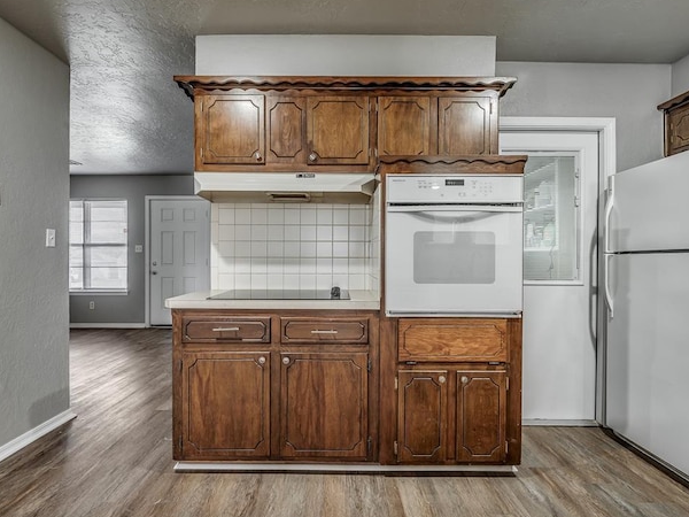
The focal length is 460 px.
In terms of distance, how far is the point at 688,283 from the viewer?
2.24 meters

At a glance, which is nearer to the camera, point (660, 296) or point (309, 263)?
point (660, 296)

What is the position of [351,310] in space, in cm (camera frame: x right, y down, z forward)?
(4, 27, 232)

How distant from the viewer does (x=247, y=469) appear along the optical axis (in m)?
2.34

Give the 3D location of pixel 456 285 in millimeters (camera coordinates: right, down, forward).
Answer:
(562, 135, 2290)

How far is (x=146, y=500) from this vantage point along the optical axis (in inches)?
81.7

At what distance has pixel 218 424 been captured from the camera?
91.2 inches

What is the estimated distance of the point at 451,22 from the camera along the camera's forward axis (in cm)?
262

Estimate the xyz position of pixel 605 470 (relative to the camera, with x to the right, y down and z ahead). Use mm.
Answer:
(1371, 1112, 2393)

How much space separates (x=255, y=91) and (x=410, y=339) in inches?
64.8

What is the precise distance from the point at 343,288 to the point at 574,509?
5.64 feet

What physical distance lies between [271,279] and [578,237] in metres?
2.10

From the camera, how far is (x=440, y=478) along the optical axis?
2283mm

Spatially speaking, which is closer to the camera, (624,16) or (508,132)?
(624,16)

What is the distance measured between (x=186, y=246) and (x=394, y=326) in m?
5.47

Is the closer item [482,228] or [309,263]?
[482,228]

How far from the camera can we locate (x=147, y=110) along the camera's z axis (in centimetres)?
418

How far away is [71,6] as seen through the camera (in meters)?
2.45

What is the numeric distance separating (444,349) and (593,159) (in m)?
1.84

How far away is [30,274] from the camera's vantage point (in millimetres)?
2828

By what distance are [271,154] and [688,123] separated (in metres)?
2.48
